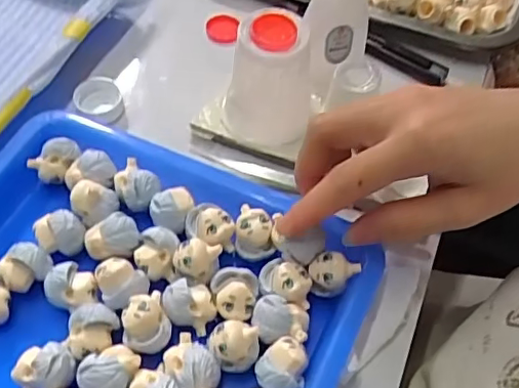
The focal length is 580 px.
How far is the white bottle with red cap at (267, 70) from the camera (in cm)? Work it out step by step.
Edges: (286, 10), (257, 146)
Actual size ≈ 8.2 cm
Size in the image = √((286 - 257)² + (146 - 10)²) = 139 px
Depth = focal length · actual size / size in the image = 580 · 8.2 / 139 = 34.2 cm
